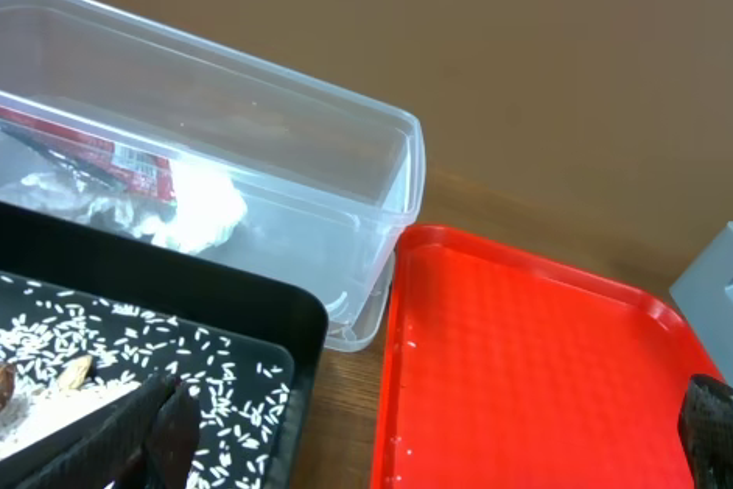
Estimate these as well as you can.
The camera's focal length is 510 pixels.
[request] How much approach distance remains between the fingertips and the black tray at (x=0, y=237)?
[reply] About 16.8 centimeters along the axis.
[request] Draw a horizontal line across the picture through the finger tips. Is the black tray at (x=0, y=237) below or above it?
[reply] The black tray at (x=0, y=237) appears above the finger tips in the picture.
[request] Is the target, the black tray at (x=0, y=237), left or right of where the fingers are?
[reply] Left for the black tray at (x=0, y=237).
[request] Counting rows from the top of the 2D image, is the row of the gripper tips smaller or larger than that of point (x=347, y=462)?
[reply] The row number is smaller for the gripper tips.
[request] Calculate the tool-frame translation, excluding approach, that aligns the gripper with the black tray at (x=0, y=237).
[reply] Move 23.8 centimeters to the left and 5.4 centimeters down.
